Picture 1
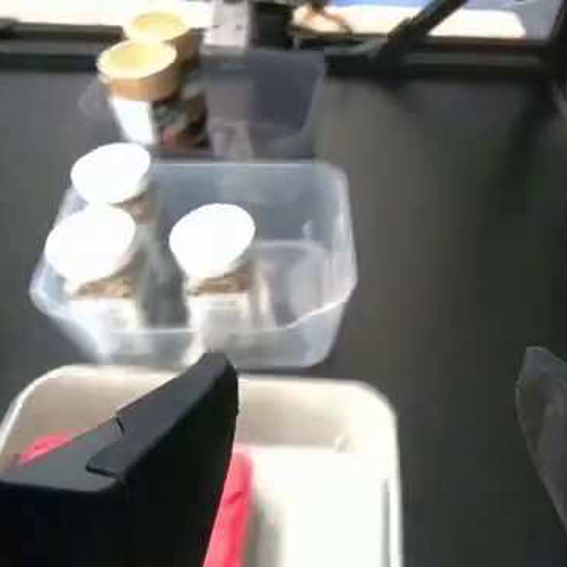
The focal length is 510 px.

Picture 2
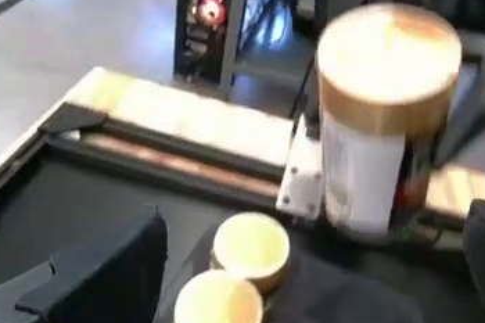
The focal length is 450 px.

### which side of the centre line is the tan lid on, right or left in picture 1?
left

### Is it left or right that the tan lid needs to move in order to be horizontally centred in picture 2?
left

